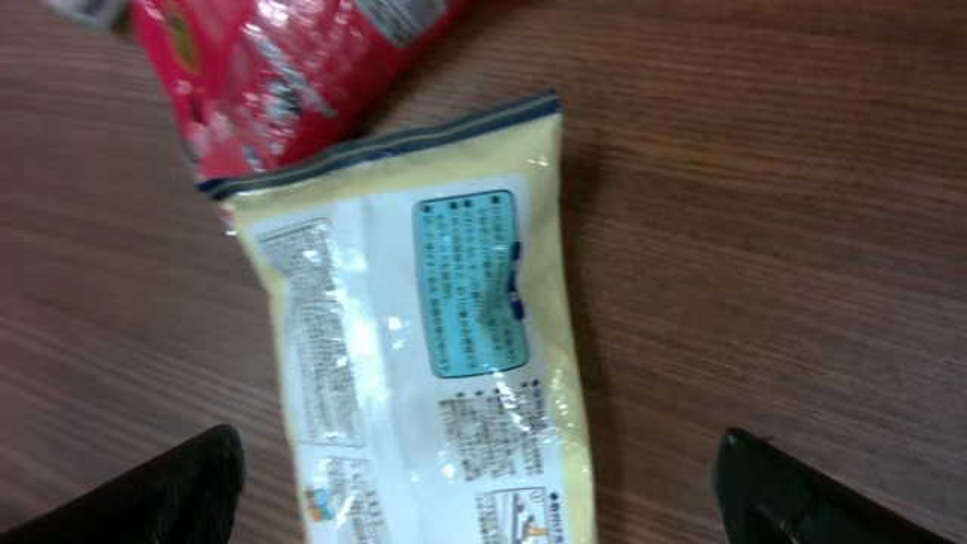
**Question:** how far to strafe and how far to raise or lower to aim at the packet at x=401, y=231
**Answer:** left: 1.0 inches / up: 0.6 inches

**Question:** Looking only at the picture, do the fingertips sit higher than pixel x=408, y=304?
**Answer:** no

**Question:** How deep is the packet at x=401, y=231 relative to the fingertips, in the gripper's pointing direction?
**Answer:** ~3.1 inches

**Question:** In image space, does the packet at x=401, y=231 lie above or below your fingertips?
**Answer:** above

